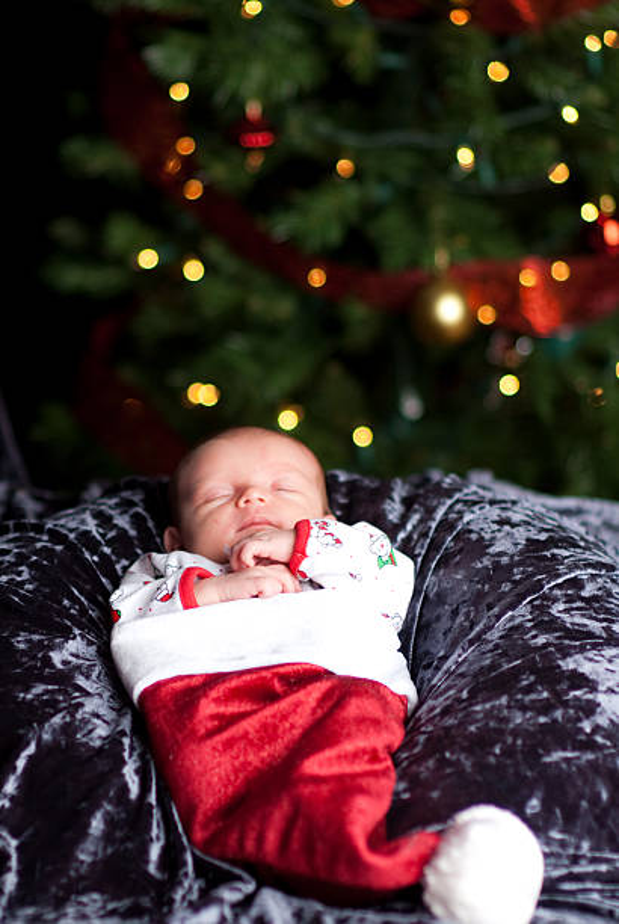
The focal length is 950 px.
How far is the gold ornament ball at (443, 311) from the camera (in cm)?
244.9
